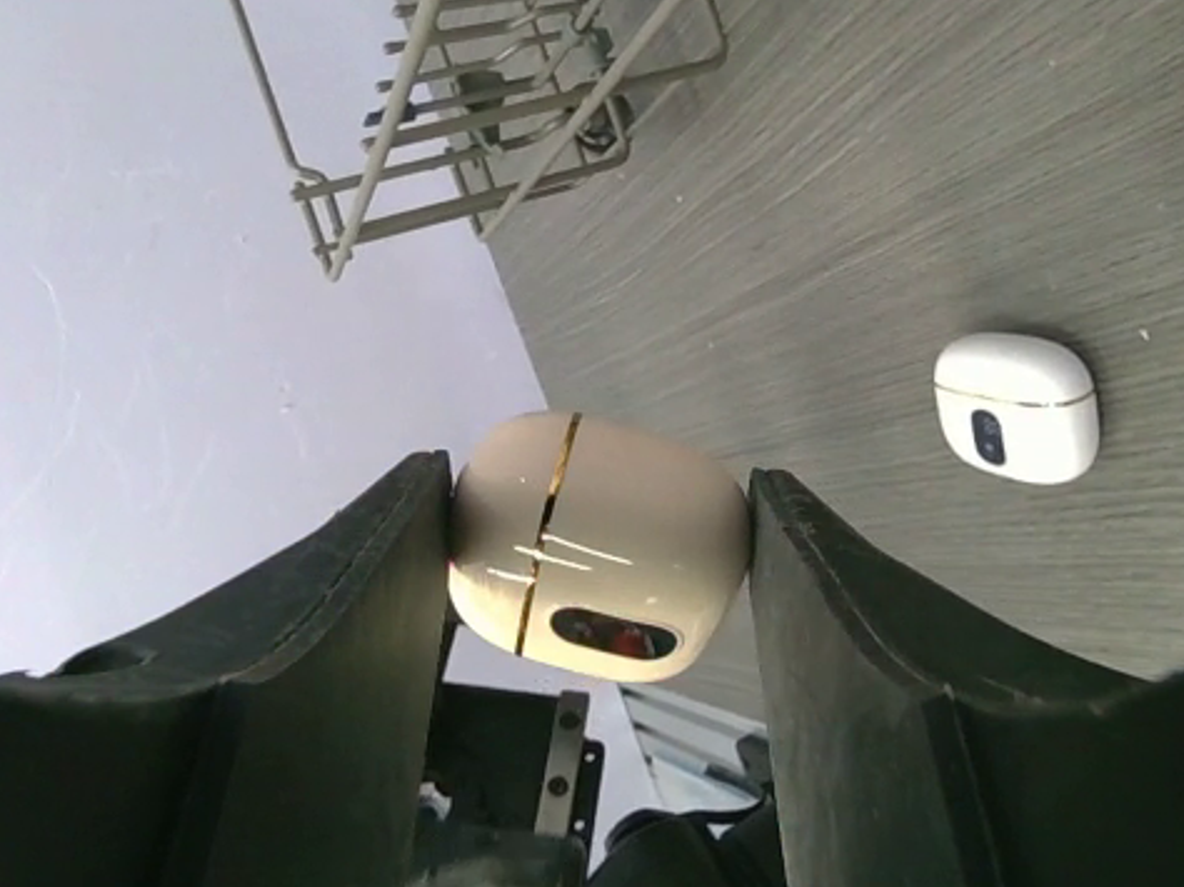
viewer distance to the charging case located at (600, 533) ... 13.5 cm
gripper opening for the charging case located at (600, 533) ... 4.2 cm
